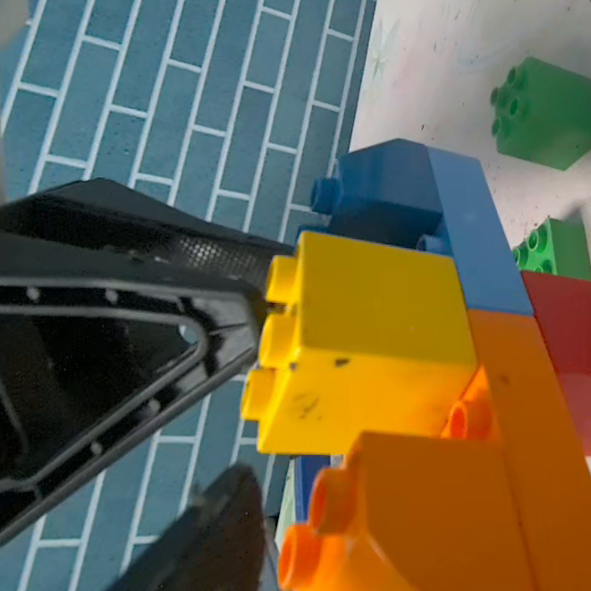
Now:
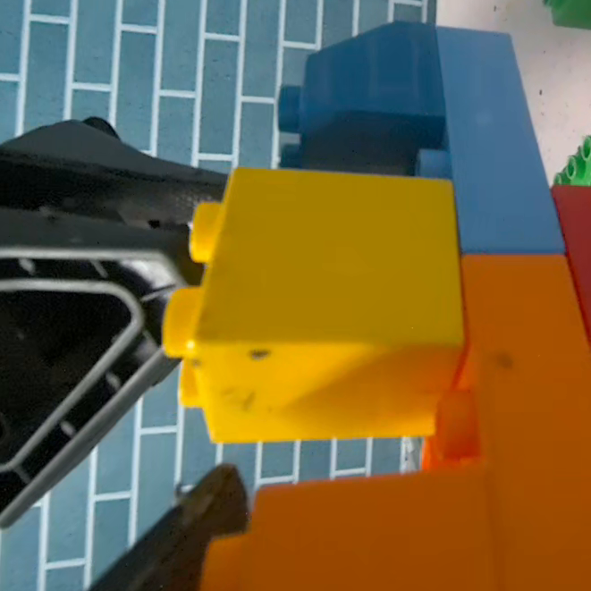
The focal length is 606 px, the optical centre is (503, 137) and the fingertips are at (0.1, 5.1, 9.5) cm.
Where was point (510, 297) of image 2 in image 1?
[502, 338]
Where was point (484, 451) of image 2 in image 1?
[497, 435]
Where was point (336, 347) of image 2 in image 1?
[394, 361]
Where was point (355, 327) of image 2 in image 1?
[407, 348]
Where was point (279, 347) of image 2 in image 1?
[357, 357]
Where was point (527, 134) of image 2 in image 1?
[500, 232]
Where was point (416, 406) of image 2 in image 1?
[427, 419]
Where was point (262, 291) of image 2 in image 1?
[343, 317]
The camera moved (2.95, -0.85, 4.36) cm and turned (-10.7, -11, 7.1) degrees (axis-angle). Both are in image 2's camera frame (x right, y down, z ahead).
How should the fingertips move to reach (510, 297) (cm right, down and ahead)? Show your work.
Same point in image 1: (502, 338)
Lens distortion: small
With the camera's turn undone = (502, 338) rotated by (10.7, 11, -7.1) degrees = (635, 213)
Shift in x = 635 − 510 = 125 px
Pixels from centre = 635 − 503 = 132 px
Depth = (focal length × move right − pixels from centre × move ahead) ÷ shift = (606 × 2.95 − 132 × 4.36) ÷ 125 = (1787.7 − 575.52) ÷ 125 = 1212.18 ÷ 125 = 9.7 cm
Right of the camera ≈ 0.1 cm
Down from the camera ≈ 2.4 cm
Offset = (right, down, depth) − fingertips = (0.1, 2.4, 9.7) − (0.1, 5.1, 9.5) = (0.0, -2.7, 0.2) cm
Between the fingers? no
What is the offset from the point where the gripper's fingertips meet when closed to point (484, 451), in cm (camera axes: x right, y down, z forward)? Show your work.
Same point in image 1: (497, 435)
Lens distortion: small
With the camera's turn undone = (497, 435) rotated by (10.7, 11, -7.1) degrees = (640, 301)
Shift in x = 640 − 484 = 156 px
Pixels from centre = 640 − 503 = 137 px
Depth = (focal length × move right − pixels from centre × move ahead) ÷ shift = (606 × 2.95 − 137 × 4.36) ÷ 156 = (1787.7 − 597.32) ÷ 156 = 1190.38 ÷ 156 = 7.6 cm
Right of the camera ≈ -0.3 cm
Down from the camera ≈ 3.7 cm
Offset = (right, down, depth) − fingertips = (-0.3, 3.7, 7.6) − (0.1, 5.1, 9.5) = (-0.4, -1.4, -1.9) cm
Between the fingers? no
